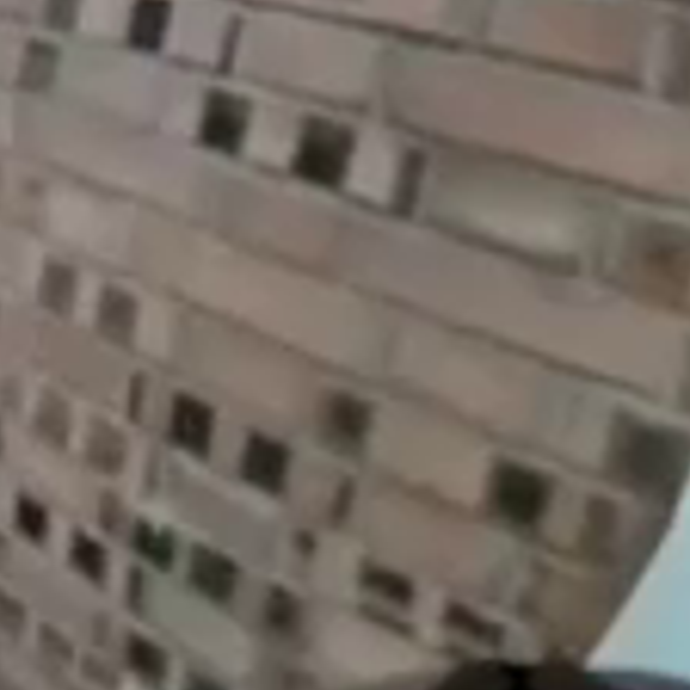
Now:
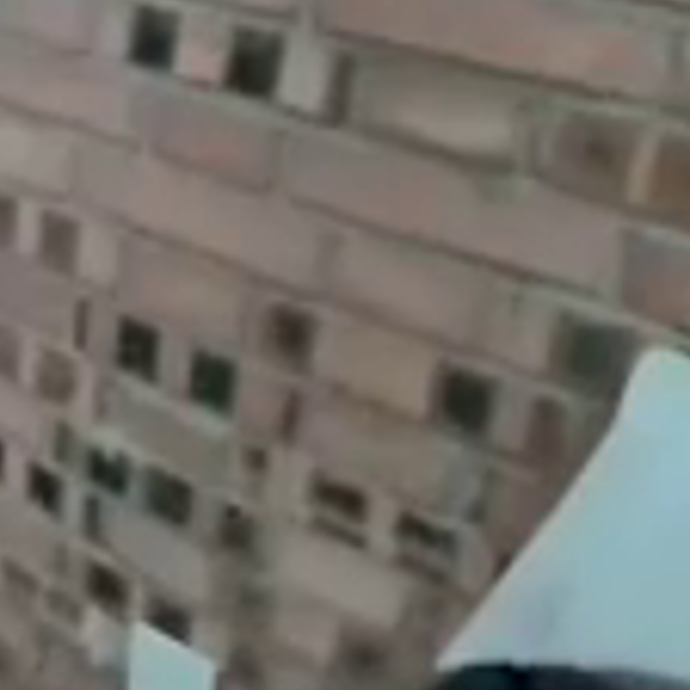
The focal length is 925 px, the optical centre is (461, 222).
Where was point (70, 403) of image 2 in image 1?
[119, 475]
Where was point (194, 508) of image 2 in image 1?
[238, 586]
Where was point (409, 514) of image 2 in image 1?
[457, 604]
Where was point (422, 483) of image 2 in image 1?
[471, 574]
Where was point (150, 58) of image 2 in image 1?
[219, 141]
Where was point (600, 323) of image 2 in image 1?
[659, 425]
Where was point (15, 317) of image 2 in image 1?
[68, 385]
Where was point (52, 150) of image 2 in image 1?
[115, 224]
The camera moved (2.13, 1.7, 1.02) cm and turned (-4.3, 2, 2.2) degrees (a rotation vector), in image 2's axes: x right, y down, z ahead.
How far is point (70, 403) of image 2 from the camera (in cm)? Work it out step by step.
In image 1: (119, 475)
Lens distortion: too large to triangulate
Depth ≈ 73.2 cm
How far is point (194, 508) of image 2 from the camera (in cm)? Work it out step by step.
In image 1: (238, 586)
Lens distortion: too large to triangulate
Depth ≈ 69.5 cm
